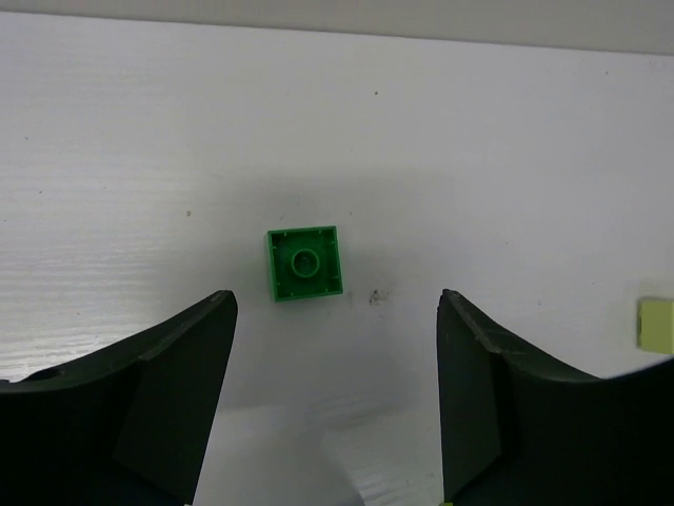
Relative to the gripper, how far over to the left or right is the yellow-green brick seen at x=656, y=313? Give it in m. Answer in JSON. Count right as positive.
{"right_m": 0.206}

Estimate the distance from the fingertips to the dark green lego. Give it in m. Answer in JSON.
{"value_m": 0.047}

